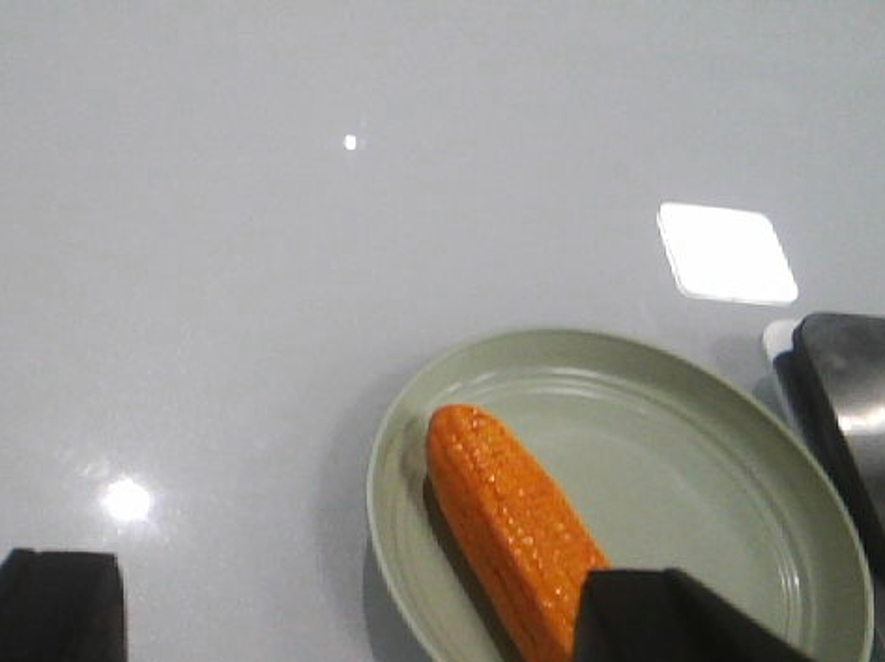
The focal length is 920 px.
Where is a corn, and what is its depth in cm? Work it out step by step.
Pixel: (507, 526)
Edges: (467, 591), (585, 526)
Size in pixels = sqrt((585 - 467)^2 + (591 - 526)^2) = 135 px
Real size: about 5.2 cm
Depth = focal length * real size / size in pixels = 920 * 5.2 / 135 = 35.4 cm
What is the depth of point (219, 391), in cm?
39.5
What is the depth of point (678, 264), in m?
0.494
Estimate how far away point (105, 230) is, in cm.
44.2
